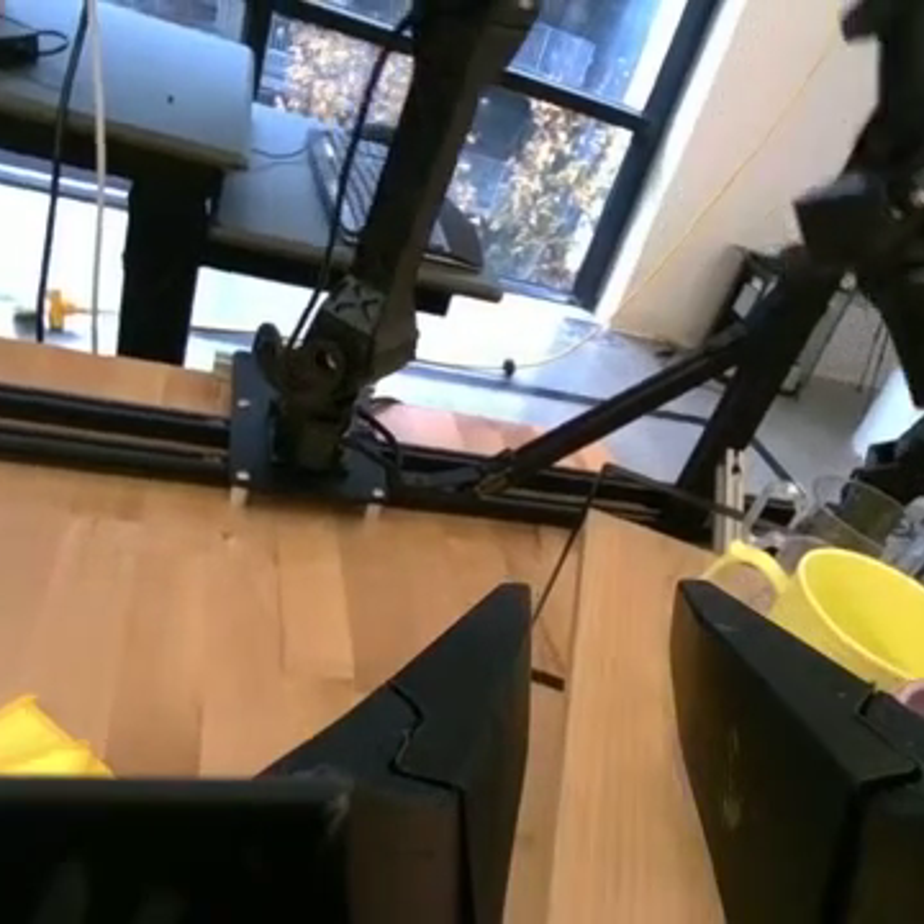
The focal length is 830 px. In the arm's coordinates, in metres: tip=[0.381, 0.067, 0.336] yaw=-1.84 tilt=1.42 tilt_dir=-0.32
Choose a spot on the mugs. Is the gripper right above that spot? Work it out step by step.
Mugs: pixel (866, 617)
Where the gripper would land: below the image
Gap right in the image ≈ 0.199 m
Gap up in the image ≈ 0.224 m
Image right, in the arm's axes = (cos(yaw), sin(yaw)) = (cos(-1.84), sin(-1.84)) = (-0.266, -0.964)
Image up, in the arm's axes = (-sin(yaw), cos(yaw)) = (0.964, -0.266)
Move = gap right × image right + gap up × image up = 0.199 × (-0.266, -0.964) + 0.224 × (0.964, -0.266) = (0.163, -0.251) m
New position = tip + move = (0.381, 0.067) + (0.163, -0.251) = (0.544, -0.184) m
Length of the move = √(0.163² + (-0.251)²) = 0.299 m
Lined up (within 0.02 m)? 0.299 ≥ 0.02, so no
